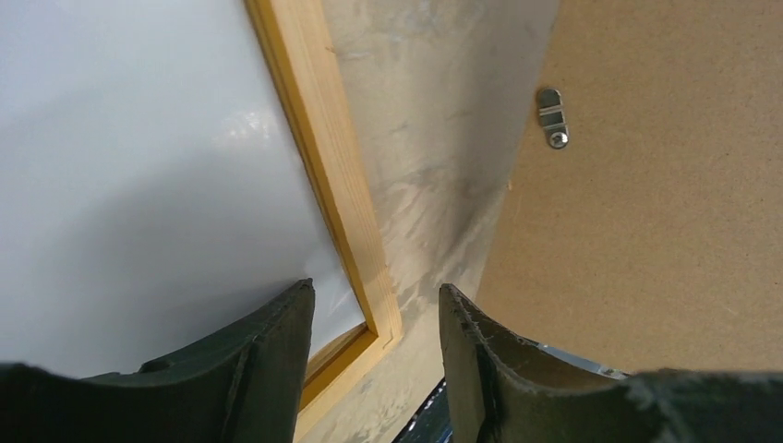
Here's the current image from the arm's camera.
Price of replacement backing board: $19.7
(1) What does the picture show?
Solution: A black gripper is above a light wooden frame with a white panel inside, next to a brown board with a small metal clip.
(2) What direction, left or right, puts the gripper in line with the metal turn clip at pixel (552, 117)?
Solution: Right
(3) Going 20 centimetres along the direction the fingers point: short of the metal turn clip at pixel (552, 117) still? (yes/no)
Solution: No
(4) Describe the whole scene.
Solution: A light wooden frame holding a smooth white panel lies on the left of a mottled beige surface. A brown board with a small metal clip is on the right. Two black gripper fingers reach in from the bottom, with something dark partly visible between them and the board.
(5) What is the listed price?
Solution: $19.7
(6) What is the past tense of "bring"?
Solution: Brought
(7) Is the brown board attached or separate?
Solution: Separate, lying to the side
